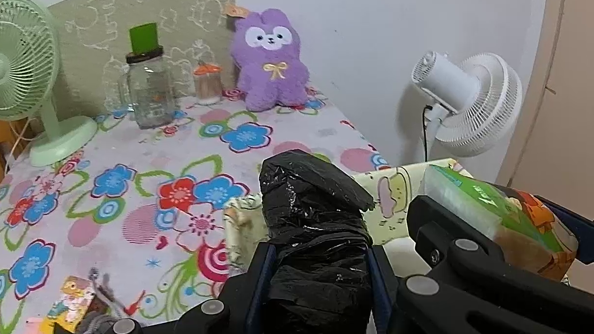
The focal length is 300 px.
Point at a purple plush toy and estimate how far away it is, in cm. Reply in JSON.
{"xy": [270, 61], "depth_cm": 51.8}
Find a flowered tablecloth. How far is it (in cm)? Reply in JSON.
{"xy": [129, 203], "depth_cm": 32.7}
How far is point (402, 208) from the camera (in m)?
0.245
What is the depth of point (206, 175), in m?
0.379
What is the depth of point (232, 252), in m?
0.160
